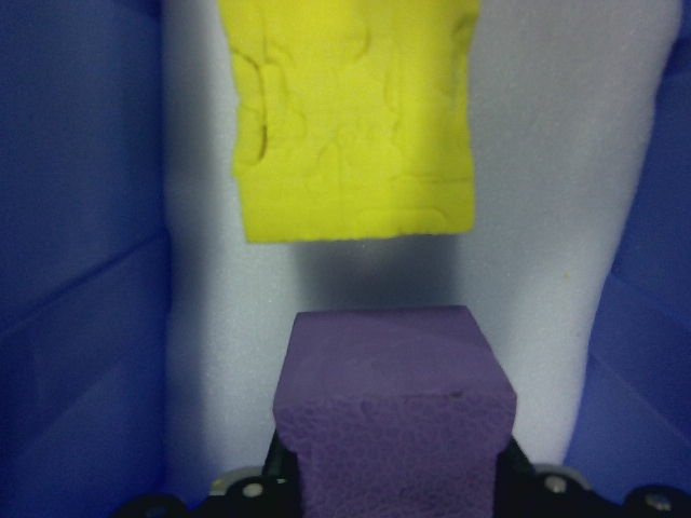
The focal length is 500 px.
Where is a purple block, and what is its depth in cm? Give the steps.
Pixel: (394, 404)
Edges: (274, 412), (514, 412)
Size in the image = 514 - 274 = 240 px
Real size ≈ 6.0 cm
Distance = focal length * real size / size in the image = 500 * 6.0 / 240 = 12.5 cm
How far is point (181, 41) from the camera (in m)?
0.191
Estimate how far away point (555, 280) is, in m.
0.220
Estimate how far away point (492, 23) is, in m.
0.194
